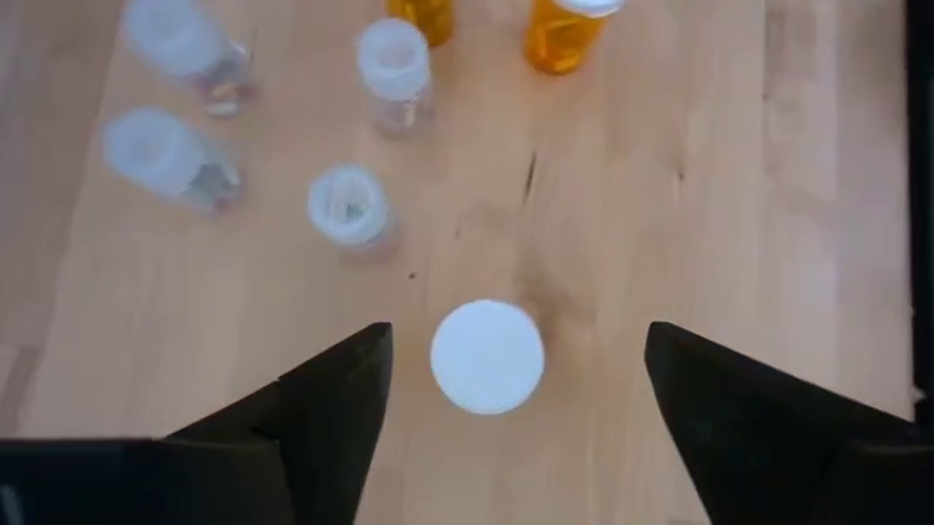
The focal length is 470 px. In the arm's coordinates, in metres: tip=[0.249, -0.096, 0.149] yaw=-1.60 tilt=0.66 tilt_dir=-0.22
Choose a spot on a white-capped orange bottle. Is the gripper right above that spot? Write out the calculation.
White-capped orange bottle: at (489, 358)
Spot straight below the gripper: (469, 375)
Gap right in the image ≈ 0.008 m
Gap up in the image ≈ 0.007 m
Image right, in the arm's axes = (cos(yaw), sin(yaw)) = (cos(-1.60), sin(-1.60)) = (-0.029, -1.000)
Image up, in the arm's axes = (-sin(yaw), cos(yaw)) = (1.000, -0.029)
Move = gap right × image right + gap up × image up = 0.008 × (-0.029, -1.000) + 0.007 × (1.000, -0.029) = (0.007, -0.008) m
Target = tip + move = (0.249, -0.096) + (0.007, -0.008) = (0.256, -0.104) m
Distance to move = √(0.007² + (-0.008)²) = 0.011 m
Lined up (within 0.02 m)? 0.011 < 0.02, so yes
